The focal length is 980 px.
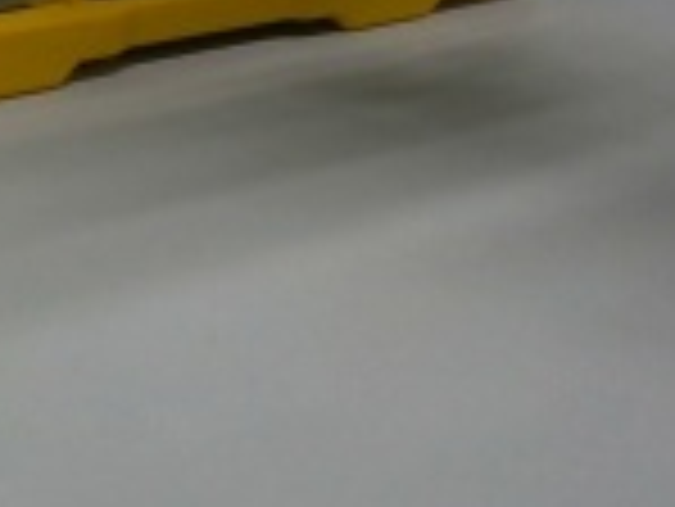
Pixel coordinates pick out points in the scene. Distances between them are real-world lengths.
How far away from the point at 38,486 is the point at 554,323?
0.142 m

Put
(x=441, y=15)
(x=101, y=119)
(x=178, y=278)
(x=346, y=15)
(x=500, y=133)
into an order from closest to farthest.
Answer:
(x=178, y=278), (x=101, y=119), (x=500, y=133), (x=346, y=15), (x=441, y=15)

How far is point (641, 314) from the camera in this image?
10.82 inches

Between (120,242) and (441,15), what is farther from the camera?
(441,15)

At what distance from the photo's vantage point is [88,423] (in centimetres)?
19.8

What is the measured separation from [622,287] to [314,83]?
0.143 m

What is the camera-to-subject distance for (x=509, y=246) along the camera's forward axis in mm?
294

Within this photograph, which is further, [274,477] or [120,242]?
[120,242]

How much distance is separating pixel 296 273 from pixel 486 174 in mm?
96

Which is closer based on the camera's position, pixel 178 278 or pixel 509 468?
pixel 509 468

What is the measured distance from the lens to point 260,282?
0.255 m

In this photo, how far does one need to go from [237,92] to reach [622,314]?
15.6 centimetres

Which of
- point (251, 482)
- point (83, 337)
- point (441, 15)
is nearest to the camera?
point (251, 482)

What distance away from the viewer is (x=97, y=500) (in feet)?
0.593

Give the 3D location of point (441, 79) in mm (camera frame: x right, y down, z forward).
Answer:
(38, -67, 399)

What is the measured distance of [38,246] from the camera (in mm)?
250

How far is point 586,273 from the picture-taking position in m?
0.288

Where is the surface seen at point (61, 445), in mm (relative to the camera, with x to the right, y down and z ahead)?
(-56, 39, 191)

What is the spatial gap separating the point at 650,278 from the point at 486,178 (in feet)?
0.204

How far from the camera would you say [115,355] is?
219mm

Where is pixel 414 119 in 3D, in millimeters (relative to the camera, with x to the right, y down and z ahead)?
(25, -47, 361)

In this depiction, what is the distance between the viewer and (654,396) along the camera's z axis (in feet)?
0.805

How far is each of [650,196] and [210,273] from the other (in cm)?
15.8
